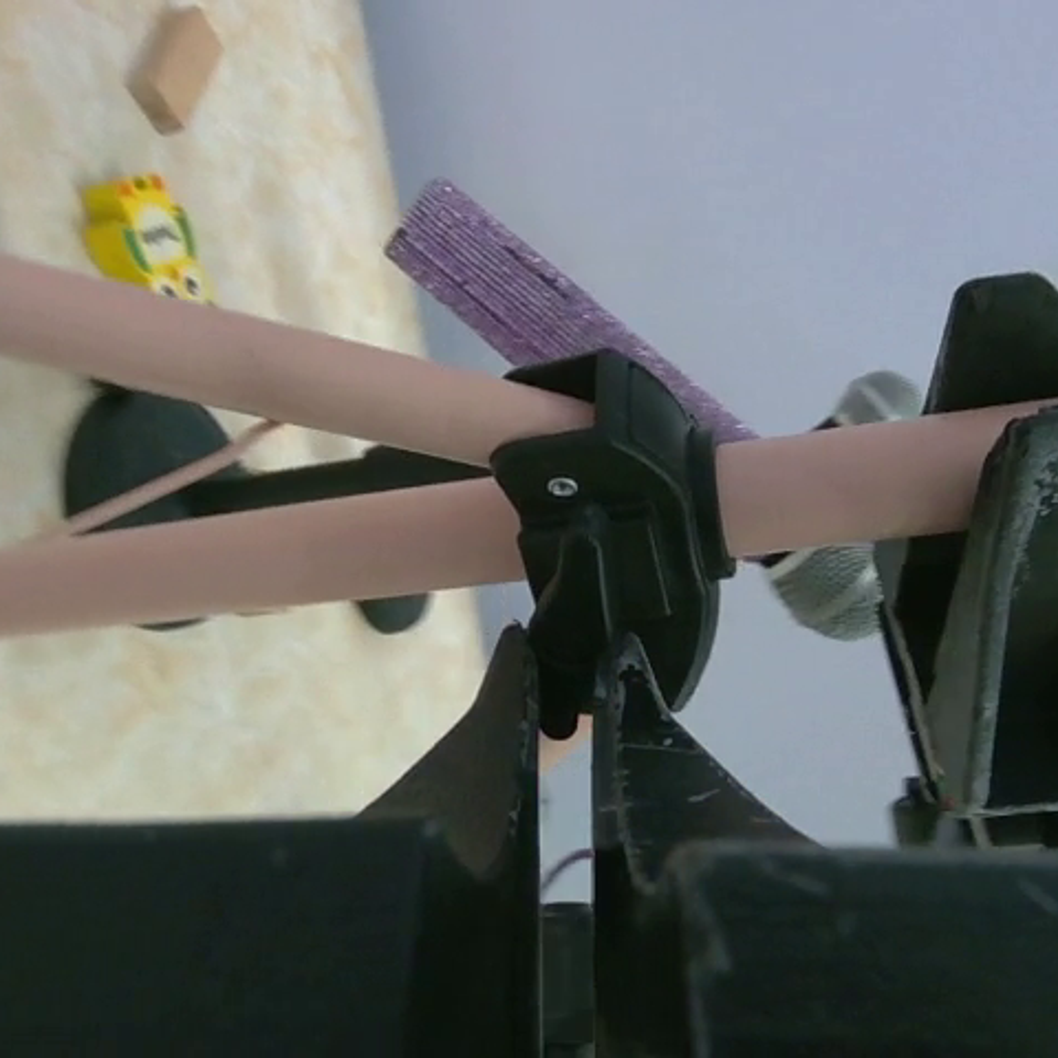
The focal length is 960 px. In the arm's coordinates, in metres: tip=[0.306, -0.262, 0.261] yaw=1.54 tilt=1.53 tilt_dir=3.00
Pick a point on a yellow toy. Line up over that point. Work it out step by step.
Yellow toy: at (139, 232)
Where the gripper would land: (573, 652)
Offset right in the image ≈ 0.074 m (measured in the arm's xy plane; from this camera angle, the point appears left of the landing spot)
Offset up in the image ≈ 0.271 m
Image right, in the arm's axes = (cos(yaw), sin(yaw)) = (cos(1.54), sin(1.54)) = (0.031, 1.000)
Image up, in the arm's axes = (-sin(yaw), cos(yaw)) = (-1.000, 0.031)
Move = offset right × image right + offset up × image up = 0.074 × (0.031, 1.000) + 0.271 × (-1.000, 0.031) = (-0.269, 0.082) m
Target = tip + move = (0.306, -0.262) + (-0.269, 0.082) = (0.037, -0.180) m
Length of the move = √((-0.269)² + 0.082²) = 0.281 m
Already lined up (within 0.02 m)? 0.281 ≥ 0.02, so no
